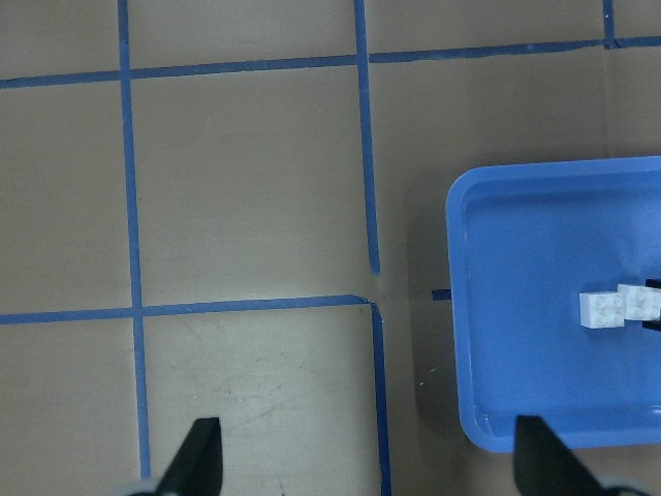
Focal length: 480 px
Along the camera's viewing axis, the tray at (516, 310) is 47.4 centimeters out.
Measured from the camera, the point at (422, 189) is 47.9 centimeters away.
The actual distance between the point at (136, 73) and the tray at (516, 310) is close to 45.1 centimeters.
